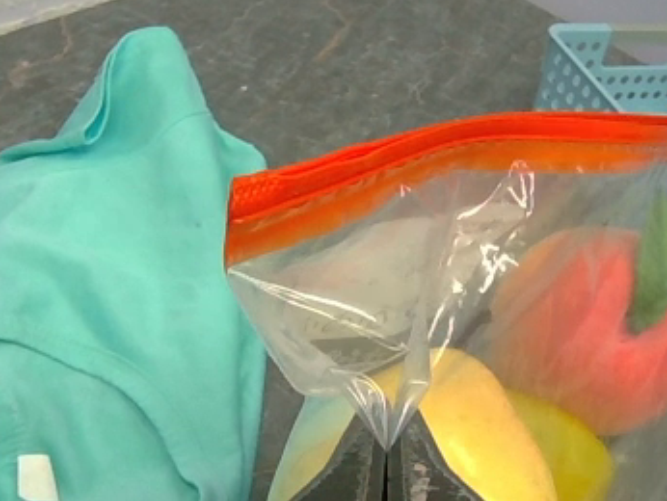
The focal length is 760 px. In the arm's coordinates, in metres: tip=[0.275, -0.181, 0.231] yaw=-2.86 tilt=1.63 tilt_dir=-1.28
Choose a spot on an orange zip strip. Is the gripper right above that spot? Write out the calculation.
Orange zip strip: pixel (401, 158)
Spot straight below the gripper: (387, 419)
Gap right in the image ≈ -0.005 m
Gap up in the image ≈ 0.020 m
Image right, in the arm's axes = (cos(yaw), sin(yaw)) = (cos(-2.86), sin(-2.86)) = (-0.961, -0.278)
Image up, in the arm's axes = (-sin(yaw), cos(yaw)) = (0.278, -0.961)
Move = gap right · image right + gap up · image up = -0.005 · (-0.961, -0.278) + 0.020 · (0.278, -0.961) = (0.010, -0.018) m
New position = tip + move = (0.275, -0.181) + (0.010, -0.018) = (0.285, -0.199) m
Length of the move = √(0.010² + (-0.018)²) = 0.021 m
Lined up (within 0.02 m)? 0.021 ≥ 0.02, so no
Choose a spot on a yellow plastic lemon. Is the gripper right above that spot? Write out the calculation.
Yellow plastic lemon: pixel (577, 457)
Spot straight below the gripper: (387, 419)
Gap right in the image ≈ 0.076 m
Gap up in the image ≈ 0.050 m, ignoring height (the point only appears below the landing spot because of the viewpoint)
Image right, in the arm's axes = (cos(yaw), sin(yaw)) = (cos(-2.86), sin(-2.86)) = (-0.961, -0.278)
Image up, in the arm's axes = (-sin(yaw), cos(yaw)) = (0.278, -0.961)
Move = gap right · image right + gap up · image up = 0.076 · (-0.961, -0.278) + 0.050 · (0.278, -0.961) = (-0.059, -0.069) m
New position = tip + move = (0.275, -0.181) + (-0.059, -0.069) = (0.216, -0.250) m
Length of the move = √((-0.059)² + (-0.069)²) = 0.091 m
Lined up (within 0.02 m)? 0.091 ≥ 0.02, so no
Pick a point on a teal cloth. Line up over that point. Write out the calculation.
Teal cloth: pixel (29, 309)
Spot straight below the gripper: (387, 419)
Gap right in the image ≈ -0.156 m
Gap up in the image ≈ 0.175 m
Image right, in the arm's axes = (cos(yaw), sin(yaw)) = (cos(-2.86), sin(-2.86)) = (-0.961, -0.278)
Image up, in the arm's axes = (-sin(yaw), cos(yaw)) = (0.278, -0.961)
Move = gap right · image right + gap up · image up = -0.156 · (-0.961, -0.278) + 0.175 · (0.278, -0.961) = (0.199, -0.125) m
New position = tip + move = (0.275, -0.181) + (0.199, -0.125) = (0.474, -0.306) m
Length of the move = √(0.199² + (-0.125)²) = 0.235 m
Lined up already (within 0.02 m)? 0.235 ≥ 0.02, so no
